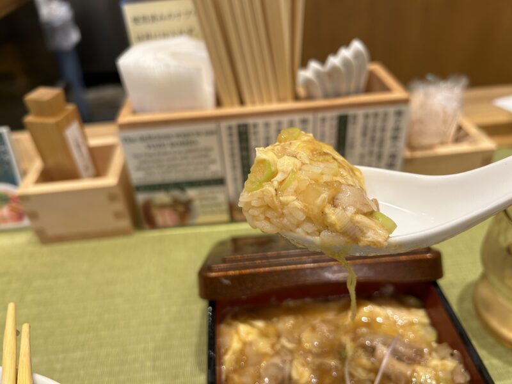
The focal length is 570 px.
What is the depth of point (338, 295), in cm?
40.5
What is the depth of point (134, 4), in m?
0.501
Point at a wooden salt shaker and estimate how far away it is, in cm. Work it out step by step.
Position in the image: (58, 134)
Edges: (37, 88), (78, 178)
Apparent span = √((78 − 37)² + (178 − 88)²) = 99 px
True span ≈ 8.1 cm
Depth = focal length × true span / apparent span = 570 × 8.1 / 99 = 46.6 cm
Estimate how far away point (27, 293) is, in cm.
45.6
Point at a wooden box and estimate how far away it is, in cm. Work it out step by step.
Position in the image: (248, 132)
Edges: (130, 168), (406, 111)
Apparent span = √((406 − 130)² + (168 − 111)²) = 282 px
True span ≈ 23.4 cm
Depth = focal length × true span / apparent span = 570 × 23.4 / 282 = 47.3 cm
